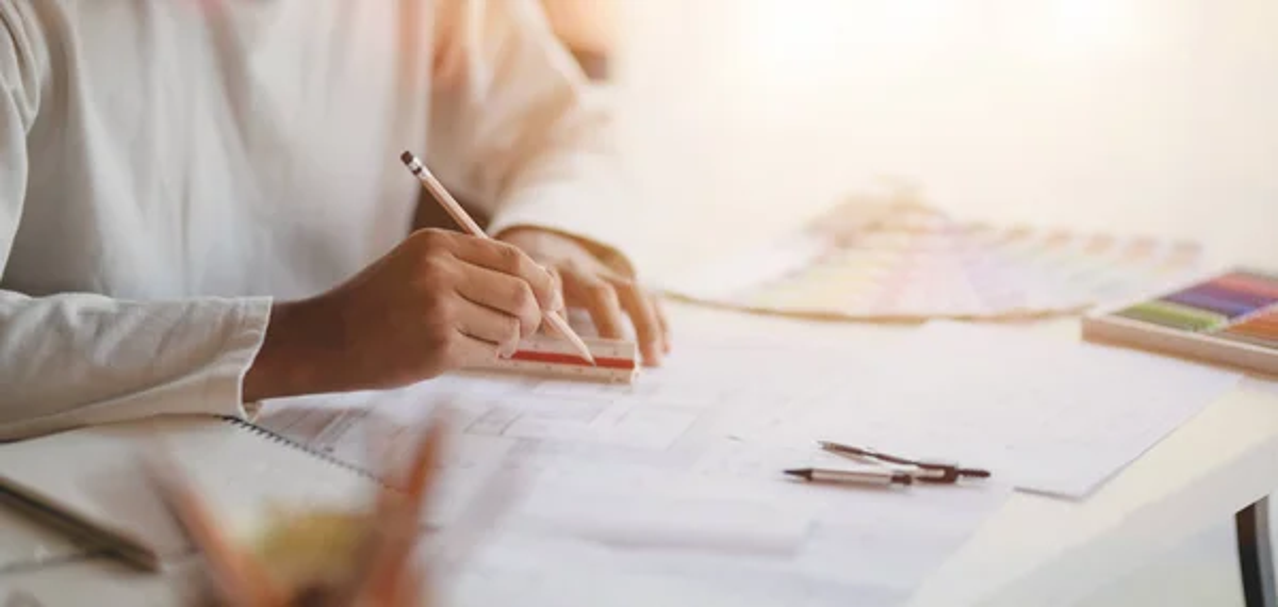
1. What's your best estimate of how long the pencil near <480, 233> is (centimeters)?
From one end to the other, the pencil near <480, 233> is roughly 16.0cm.
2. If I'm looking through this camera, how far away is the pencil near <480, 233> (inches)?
Along the camera's viewing axis, the pencil near <480, 233> is 51.8in out.
